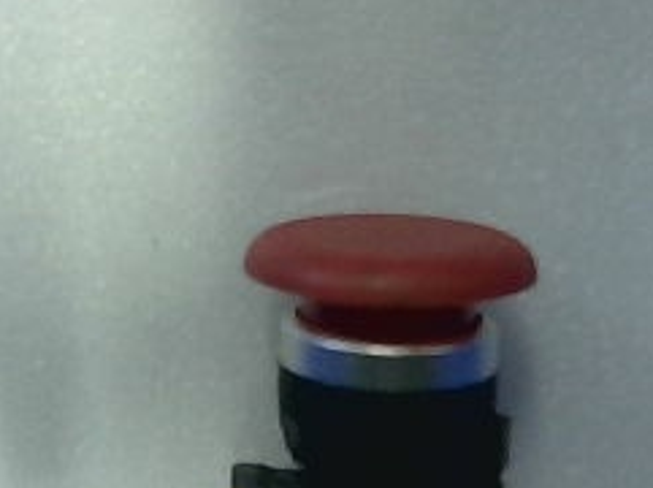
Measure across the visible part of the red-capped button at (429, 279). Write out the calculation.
True size ≈ 3.5 cm
Endpoints: (258, 279), (532, 279)
Apparent size = 532 - 258 = 274 px
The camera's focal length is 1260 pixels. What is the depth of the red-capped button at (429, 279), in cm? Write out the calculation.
Depth = focal length * true size / apparent size = 1260 * 3.5 / 274 = 16.1 cm
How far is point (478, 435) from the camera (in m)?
0.163
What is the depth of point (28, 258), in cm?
18.8
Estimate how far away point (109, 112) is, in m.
0.186
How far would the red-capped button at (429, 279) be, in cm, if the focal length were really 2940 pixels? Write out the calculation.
Depth = focal length * true size / apparent size = 2940 * 3.5 / 274 = 37.6 cm
